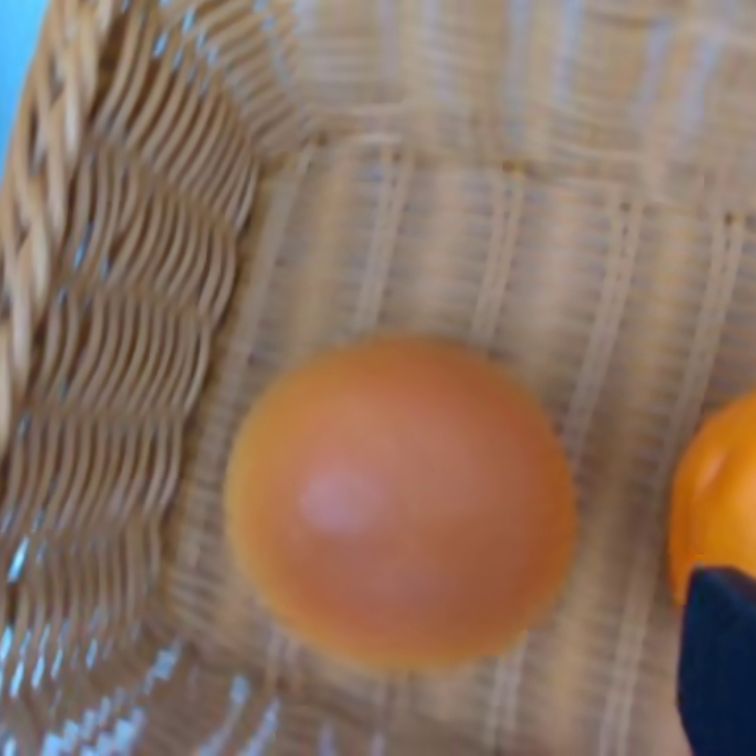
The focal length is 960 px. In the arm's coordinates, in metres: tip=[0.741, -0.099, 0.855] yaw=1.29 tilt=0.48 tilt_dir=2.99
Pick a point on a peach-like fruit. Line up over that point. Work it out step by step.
Peach-like fruit: at (400, 503)
Where the gripper would land: (328, 563)
Gap right in the image ≈ 0.013 m
Gap up in the image ≈ 0.012 m
Image right, in the arm's axes = (cos(yaw), sin(yaw)) = (cos(1.29), sin(1.29)) = (0.277, 0.961)
Image up, in the arm's axes = (-sin(yaw), cos(yaw)) = (-0.961, 0.277)
Move = gap right · image right + gap up · image up = 0.013 · (0.277, 0.961) + 0.012 · (-0.961, 0.277) = (-0.008, 0.016) m
Target = tip + move = (0.741, -0.099) + (-0.008, 0.016) = (0.733, -0.083) m
Distance to move = √((-0.008)² + 0.016²) = 0.018 m
Lined up already (within 0.02 m)? 0.018 < 0.02, so yes
